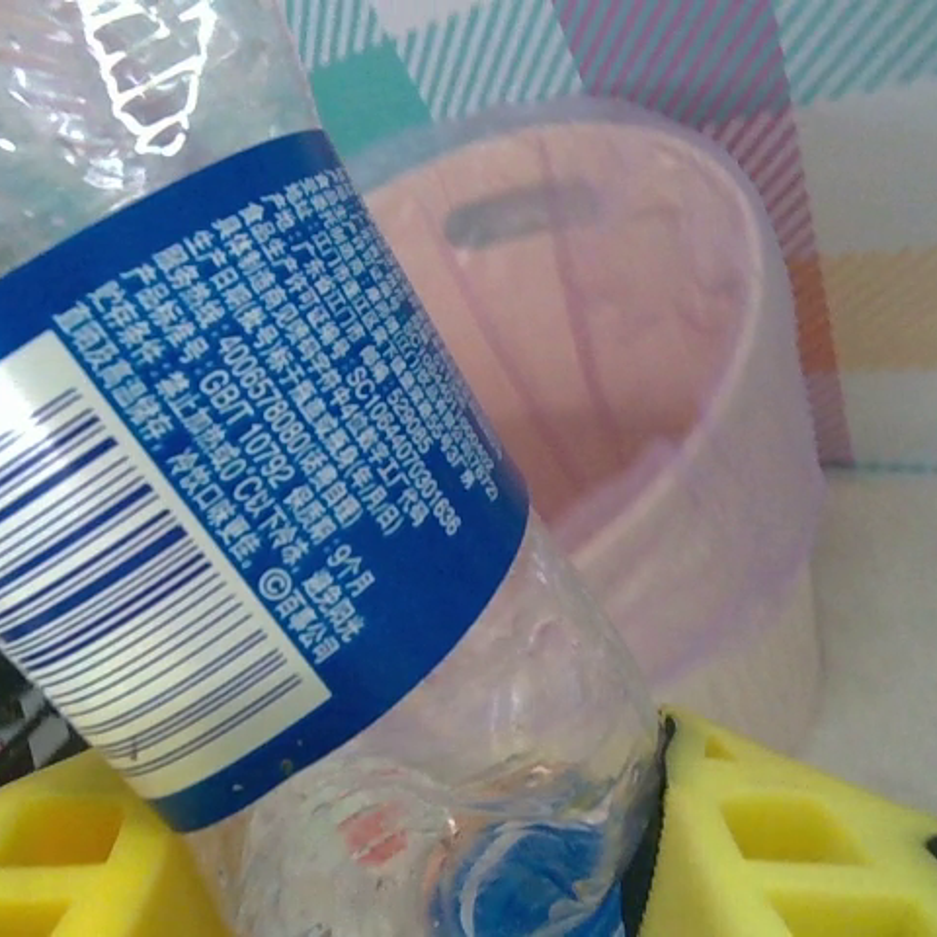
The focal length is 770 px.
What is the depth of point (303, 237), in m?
0.062
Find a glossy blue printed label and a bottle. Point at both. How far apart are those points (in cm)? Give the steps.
Glossy blue printed label: pixel (196, 459), depth ≈ 5.6 cm
Bottle: pixel (135, 379), depth ≈ 5.5 cm
Gap across the image ≈ 0.7 cm
Depth gap = 5.6 - 5.5 = 0.1 cm
Straight-line distance = sqrt(gap across the image^2 + depth gap^2) = sqrt(0.7^2 + 0.1^2) = 0.7 cm
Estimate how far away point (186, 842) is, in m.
0.071
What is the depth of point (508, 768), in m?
0.067
